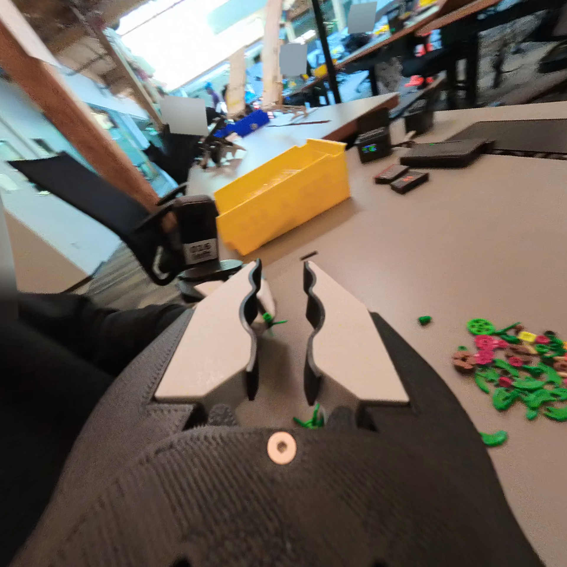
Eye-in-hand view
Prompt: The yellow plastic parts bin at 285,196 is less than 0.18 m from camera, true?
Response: no

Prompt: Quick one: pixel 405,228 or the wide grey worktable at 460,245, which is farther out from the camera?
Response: pixel 405,228

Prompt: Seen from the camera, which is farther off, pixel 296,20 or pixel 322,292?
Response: pixel 296,20

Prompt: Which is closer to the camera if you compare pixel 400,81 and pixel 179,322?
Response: pixel 179,322

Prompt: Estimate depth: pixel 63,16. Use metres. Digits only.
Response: 4.010

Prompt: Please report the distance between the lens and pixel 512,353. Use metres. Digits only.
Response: 0.190

